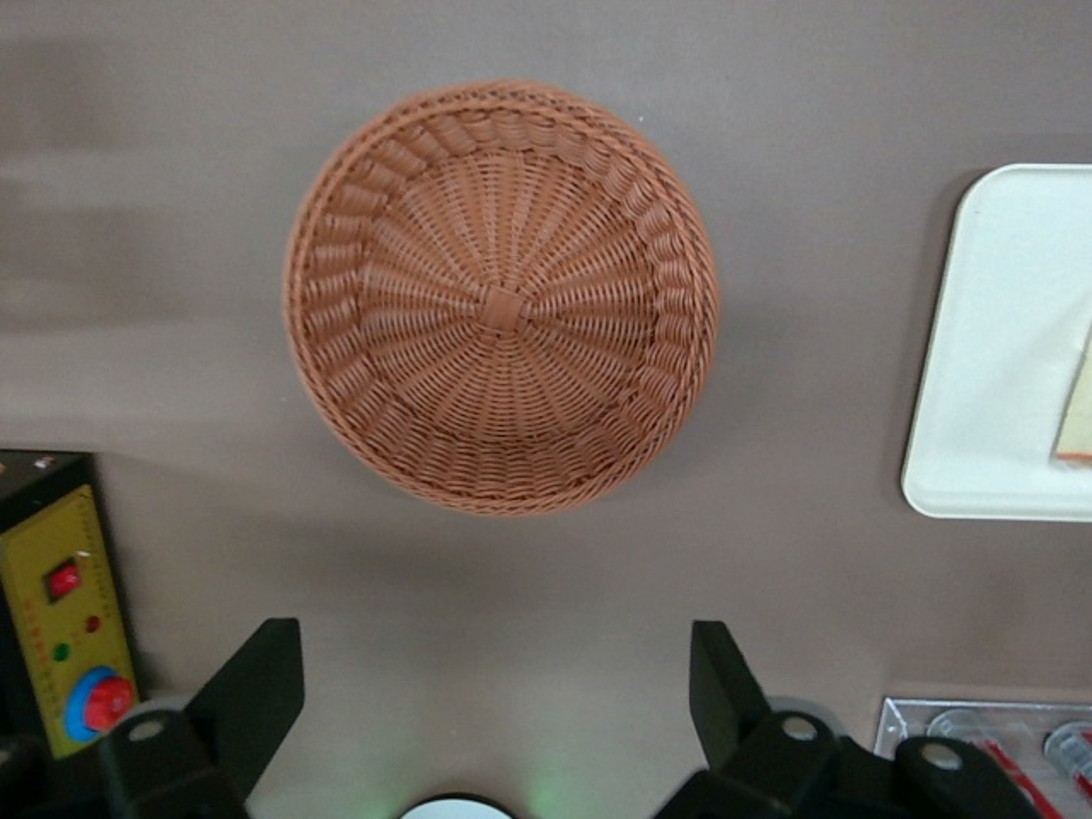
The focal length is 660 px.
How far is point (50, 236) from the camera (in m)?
0.494
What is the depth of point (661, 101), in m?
0.445
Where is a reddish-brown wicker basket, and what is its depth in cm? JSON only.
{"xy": [502, 297], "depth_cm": 48.0}
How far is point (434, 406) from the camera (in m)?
0.512
